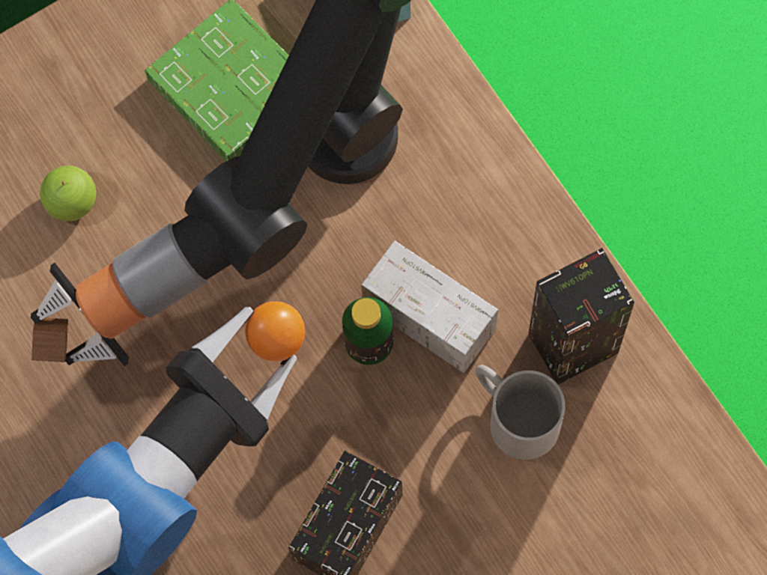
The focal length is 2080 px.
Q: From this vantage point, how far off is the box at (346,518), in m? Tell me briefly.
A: Estimated at 2.18 metres.
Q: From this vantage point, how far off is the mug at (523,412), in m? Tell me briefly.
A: That's 2.28 metres.
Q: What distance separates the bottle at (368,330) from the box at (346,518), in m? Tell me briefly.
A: I'd say 0.20 metres.
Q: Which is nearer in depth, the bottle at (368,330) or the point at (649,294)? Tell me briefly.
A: The bottle at (368,330) is nearer the lens.
